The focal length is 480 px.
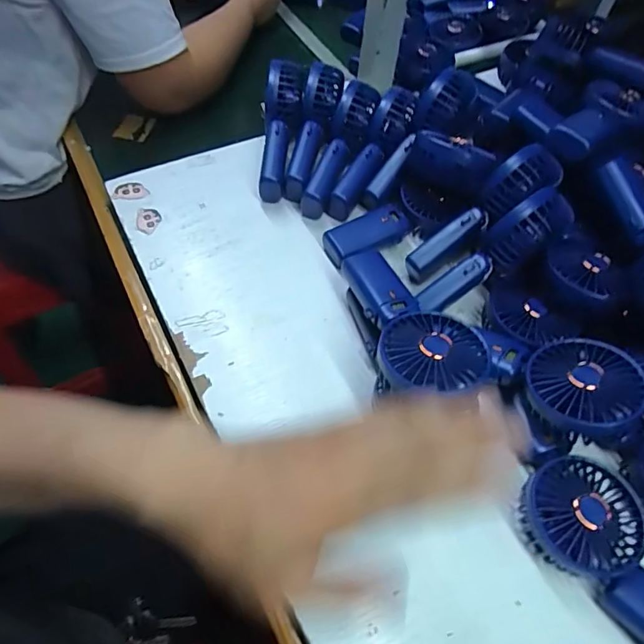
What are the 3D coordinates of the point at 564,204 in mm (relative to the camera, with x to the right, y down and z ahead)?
(232, -113, 455)

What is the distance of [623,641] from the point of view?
1.161 ft

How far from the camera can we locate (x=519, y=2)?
0.93m

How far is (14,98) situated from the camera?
2.030 ft

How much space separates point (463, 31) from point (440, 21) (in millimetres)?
54

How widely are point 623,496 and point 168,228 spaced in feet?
1.66

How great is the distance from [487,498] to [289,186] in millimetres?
385

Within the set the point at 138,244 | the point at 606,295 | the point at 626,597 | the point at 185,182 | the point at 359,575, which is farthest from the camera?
the point at 185,182

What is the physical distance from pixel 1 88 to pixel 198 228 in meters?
0.34

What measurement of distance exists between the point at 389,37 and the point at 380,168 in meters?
0.22

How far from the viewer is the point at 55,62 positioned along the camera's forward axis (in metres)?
0.61

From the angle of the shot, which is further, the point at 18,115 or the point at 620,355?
the point at 18,115

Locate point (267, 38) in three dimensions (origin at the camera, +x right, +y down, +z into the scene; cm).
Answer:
(-9.7, -50.6, 84.8)

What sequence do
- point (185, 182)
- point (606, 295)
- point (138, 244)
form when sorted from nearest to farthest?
point (606, 295), point (138, 244), point (185, 182)

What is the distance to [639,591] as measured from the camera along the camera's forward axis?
1.149 feet

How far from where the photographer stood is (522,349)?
0.42 m

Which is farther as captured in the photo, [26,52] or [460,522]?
[26,52]

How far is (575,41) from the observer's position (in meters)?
0.61

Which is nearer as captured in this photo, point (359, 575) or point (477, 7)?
point (359, 575)

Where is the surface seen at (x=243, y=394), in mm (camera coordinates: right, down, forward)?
(-73, 67, 442)

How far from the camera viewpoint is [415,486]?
21.8 centimetres

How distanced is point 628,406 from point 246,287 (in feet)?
1.17

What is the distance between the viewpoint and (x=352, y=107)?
560 millimetres
